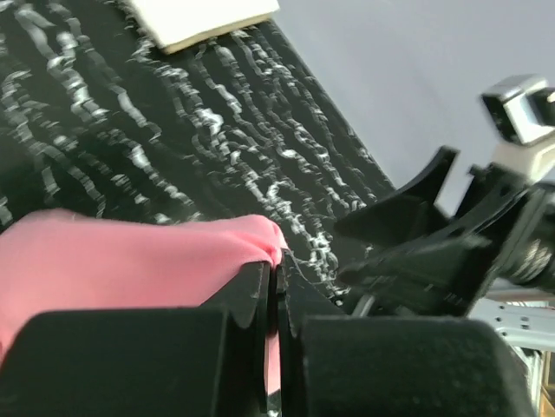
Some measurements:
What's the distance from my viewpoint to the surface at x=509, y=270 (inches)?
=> 8.9
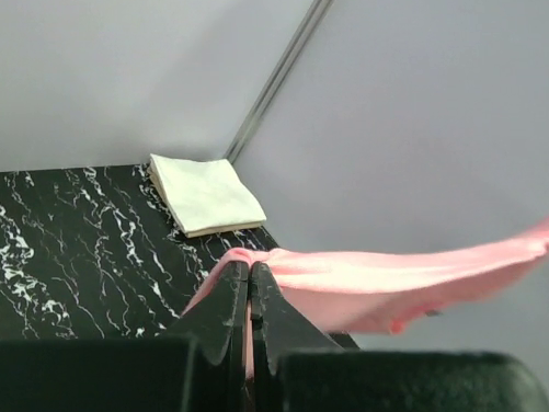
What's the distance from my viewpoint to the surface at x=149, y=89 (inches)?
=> 34.8
